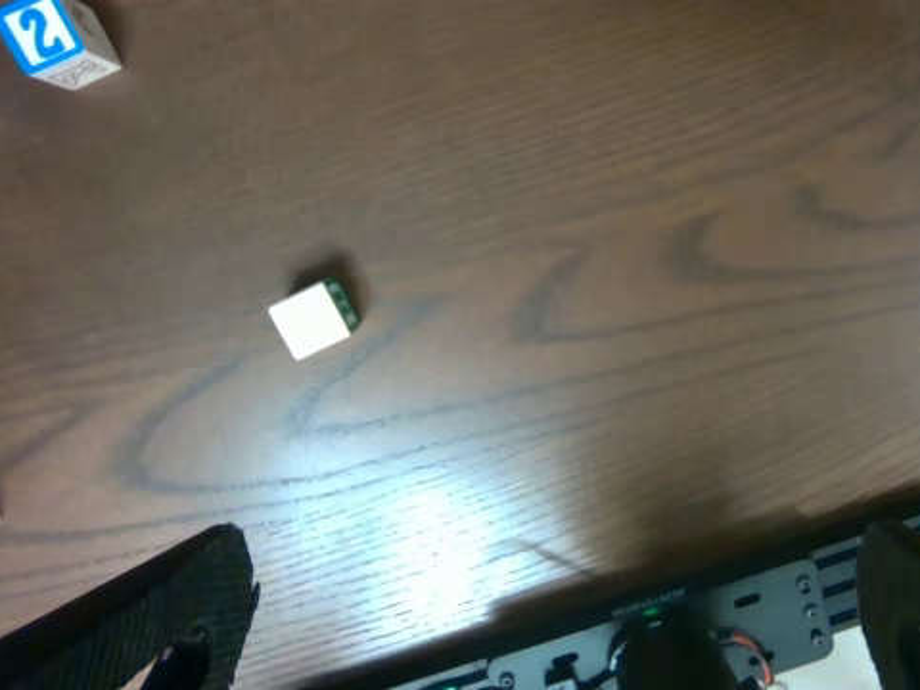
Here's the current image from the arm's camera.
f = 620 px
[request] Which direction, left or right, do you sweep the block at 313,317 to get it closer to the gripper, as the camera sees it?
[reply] right
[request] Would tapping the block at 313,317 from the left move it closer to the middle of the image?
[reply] yes
